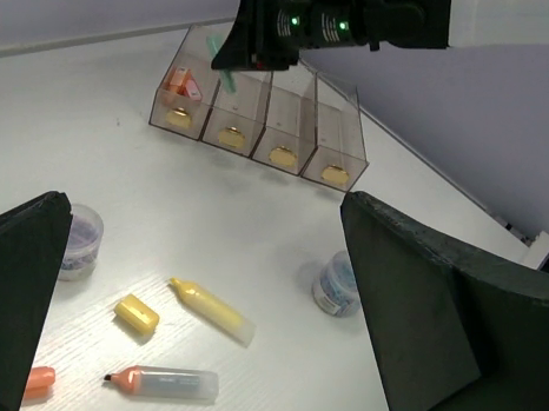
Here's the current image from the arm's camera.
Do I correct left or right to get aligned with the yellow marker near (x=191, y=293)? Left.
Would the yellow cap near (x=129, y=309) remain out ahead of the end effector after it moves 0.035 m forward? Yes.
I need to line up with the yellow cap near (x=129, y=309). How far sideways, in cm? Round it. 8 cm left.
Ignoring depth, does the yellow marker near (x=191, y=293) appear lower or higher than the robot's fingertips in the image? Lower.
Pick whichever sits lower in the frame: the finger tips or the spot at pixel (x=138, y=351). The spot at pixel (x=138, y=351).
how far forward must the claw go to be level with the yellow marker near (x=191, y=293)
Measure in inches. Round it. Approx. 4 in.
